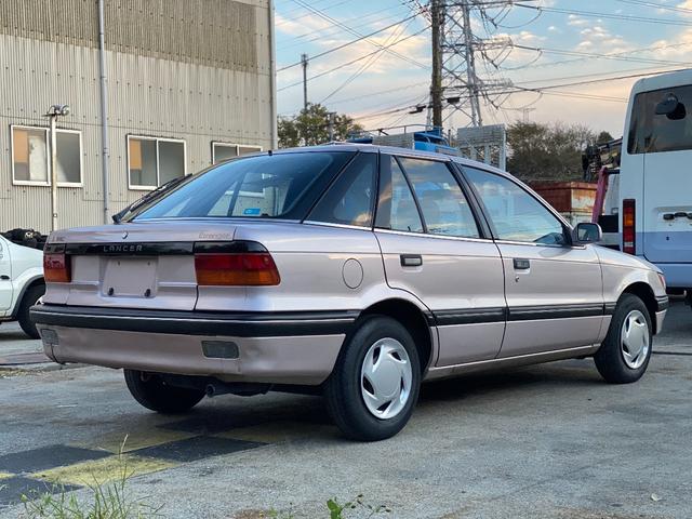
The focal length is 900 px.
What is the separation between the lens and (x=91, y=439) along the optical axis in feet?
17.3

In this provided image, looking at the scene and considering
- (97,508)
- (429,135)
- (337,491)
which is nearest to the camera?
(97,508)

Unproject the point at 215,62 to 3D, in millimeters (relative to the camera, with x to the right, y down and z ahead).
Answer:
(-3366, -5099, 23266)

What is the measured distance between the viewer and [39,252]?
11.8m

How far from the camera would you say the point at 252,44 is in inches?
944

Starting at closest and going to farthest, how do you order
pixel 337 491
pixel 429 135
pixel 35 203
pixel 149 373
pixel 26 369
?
pixel 337 491, pixel 149 373, pixel 26 369, pixel 429 135, pixel 35 203

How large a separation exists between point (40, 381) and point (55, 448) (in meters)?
3.00

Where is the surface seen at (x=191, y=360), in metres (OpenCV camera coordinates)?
(-0.78, 0.51, 4.59)

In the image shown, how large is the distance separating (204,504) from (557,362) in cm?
511

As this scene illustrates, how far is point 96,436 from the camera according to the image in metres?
5.37

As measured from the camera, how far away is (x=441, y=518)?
3.68 meters

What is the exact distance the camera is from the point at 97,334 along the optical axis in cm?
492

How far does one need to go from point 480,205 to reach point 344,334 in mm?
1686

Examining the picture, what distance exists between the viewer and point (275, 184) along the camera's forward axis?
206 inches

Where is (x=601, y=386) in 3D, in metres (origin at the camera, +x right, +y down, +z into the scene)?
(1.97, 0.98, 6.95)

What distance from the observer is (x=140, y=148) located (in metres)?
21.9

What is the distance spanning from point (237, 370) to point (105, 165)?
57.8ft

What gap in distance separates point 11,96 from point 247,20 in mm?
6886

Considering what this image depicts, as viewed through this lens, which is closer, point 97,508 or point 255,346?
point 97,508

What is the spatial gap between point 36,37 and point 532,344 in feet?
55.4

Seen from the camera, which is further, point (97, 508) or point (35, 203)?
point (35, 203)

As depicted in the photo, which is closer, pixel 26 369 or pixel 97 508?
pixel 97 508

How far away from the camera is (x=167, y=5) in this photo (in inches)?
874
